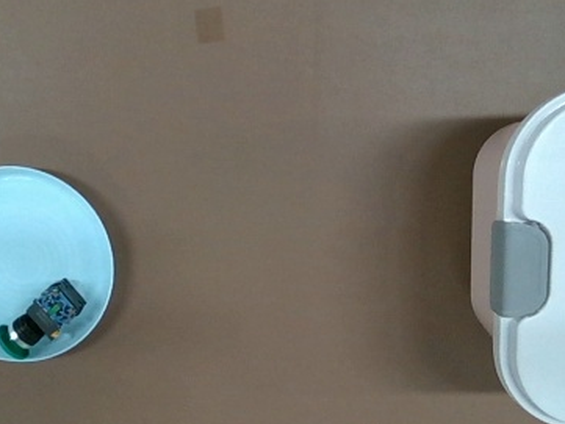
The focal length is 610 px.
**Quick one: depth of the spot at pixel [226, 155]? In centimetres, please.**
55.1cm

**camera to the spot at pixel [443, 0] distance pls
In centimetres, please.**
54.2cm

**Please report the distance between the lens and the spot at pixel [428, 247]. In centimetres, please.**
56.9cm

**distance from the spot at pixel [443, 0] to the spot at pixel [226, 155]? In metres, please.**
0.233m

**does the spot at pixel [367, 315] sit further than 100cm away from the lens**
no

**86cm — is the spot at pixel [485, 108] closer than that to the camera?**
yes

